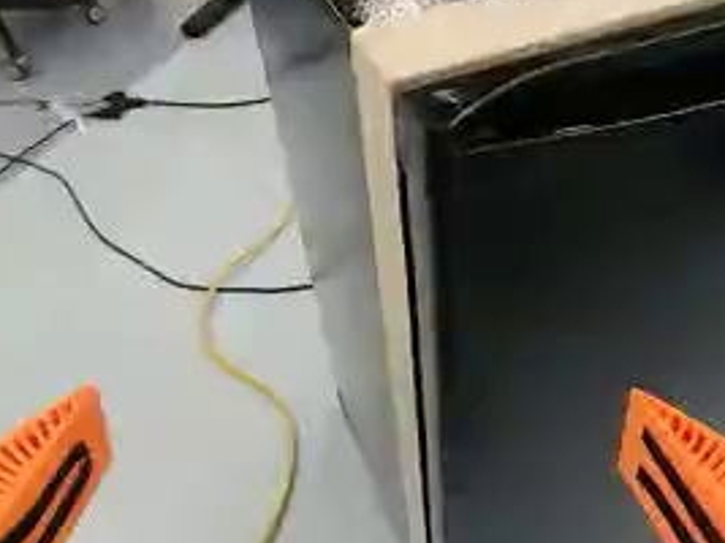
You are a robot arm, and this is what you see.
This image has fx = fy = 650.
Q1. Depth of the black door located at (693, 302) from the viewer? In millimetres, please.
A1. 363 millimetres

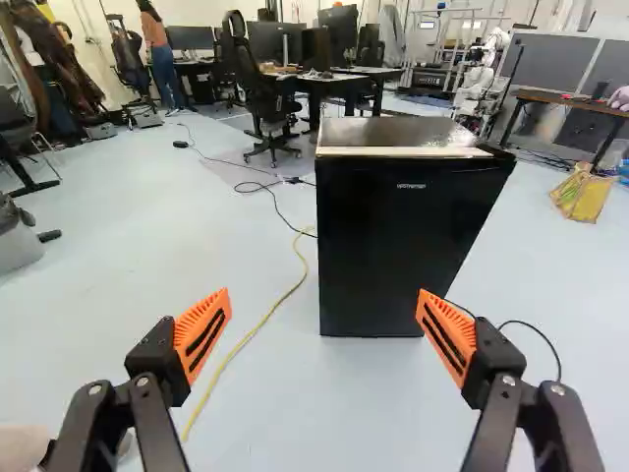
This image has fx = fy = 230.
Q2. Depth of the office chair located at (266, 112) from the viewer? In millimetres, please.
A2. 2055 millimetres

